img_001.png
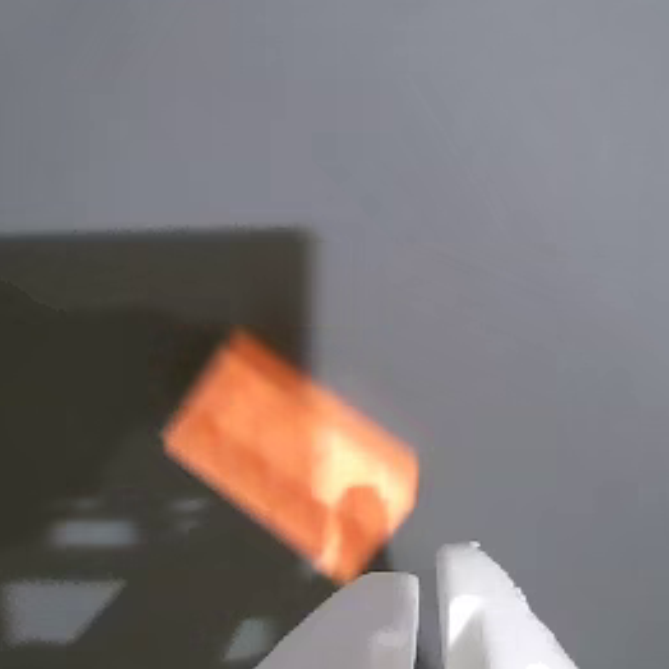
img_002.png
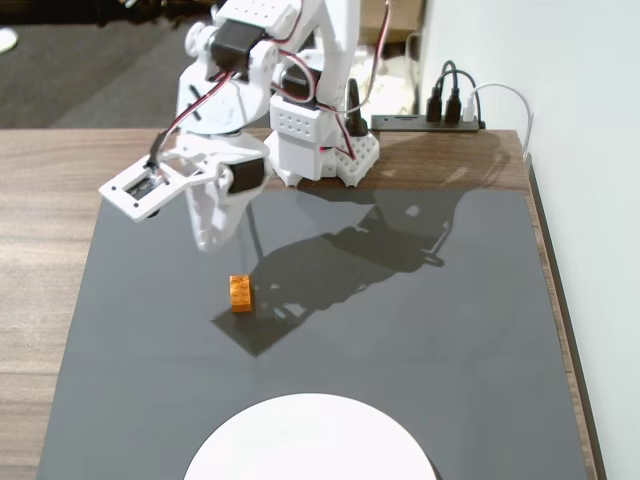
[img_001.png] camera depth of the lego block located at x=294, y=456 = 5 inches
